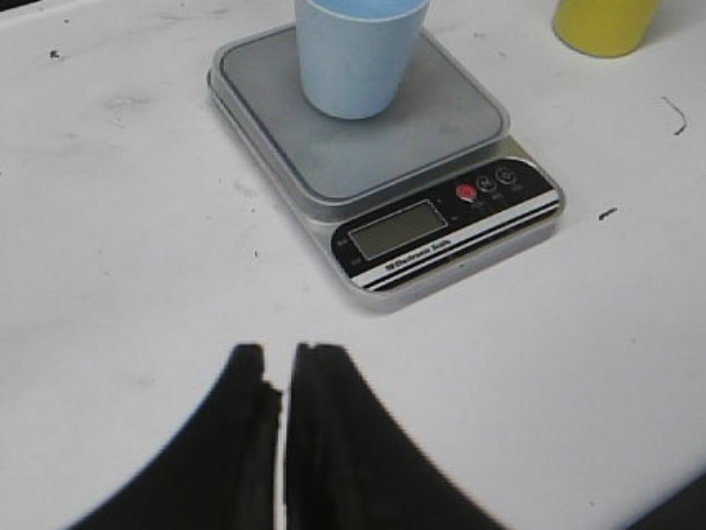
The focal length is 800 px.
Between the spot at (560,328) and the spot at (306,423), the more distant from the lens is the spot at (560,328).
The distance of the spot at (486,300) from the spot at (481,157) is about 8.8 centimeters.
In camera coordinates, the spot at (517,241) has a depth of 46.4 centimeters.
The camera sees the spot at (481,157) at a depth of 48.0 centimeters.
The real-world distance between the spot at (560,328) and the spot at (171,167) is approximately 24.3 centimeters.
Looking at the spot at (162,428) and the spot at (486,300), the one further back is the spot at (486,300).
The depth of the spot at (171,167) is 48.4 centimeters.
